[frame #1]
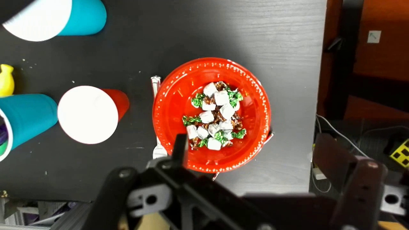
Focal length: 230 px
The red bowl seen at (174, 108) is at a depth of 363 mm.
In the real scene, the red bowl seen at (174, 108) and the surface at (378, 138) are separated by 1264 mm, point to point.
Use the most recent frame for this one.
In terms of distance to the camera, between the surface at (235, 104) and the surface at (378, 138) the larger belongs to the surface at (378, 138).
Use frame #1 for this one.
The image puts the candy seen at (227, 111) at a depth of 368 mm.
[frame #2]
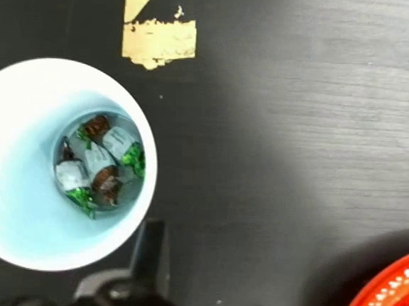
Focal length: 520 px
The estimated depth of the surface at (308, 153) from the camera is 354 mm.
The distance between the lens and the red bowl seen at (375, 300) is 303 mm.
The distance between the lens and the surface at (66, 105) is 299 mm.
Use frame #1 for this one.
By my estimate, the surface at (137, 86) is 397 mm from the camera.
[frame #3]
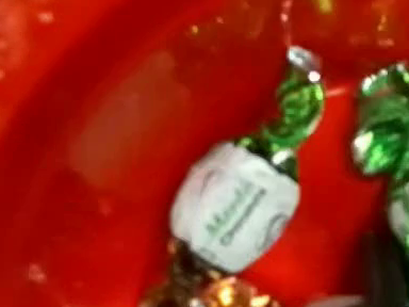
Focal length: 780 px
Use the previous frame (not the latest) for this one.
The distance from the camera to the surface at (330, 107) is 353 mm.
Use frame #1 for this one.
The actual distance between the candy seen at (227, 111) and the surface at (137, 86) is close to 158 mm.
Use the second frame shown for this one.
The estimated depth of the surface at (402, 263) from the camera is 305 mm.
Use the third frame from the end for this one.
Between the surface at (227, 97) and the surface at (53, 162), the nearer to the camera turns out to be the surface at (227, 97).
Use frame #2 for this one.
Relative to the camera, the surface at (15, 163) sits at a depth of 285 mm.
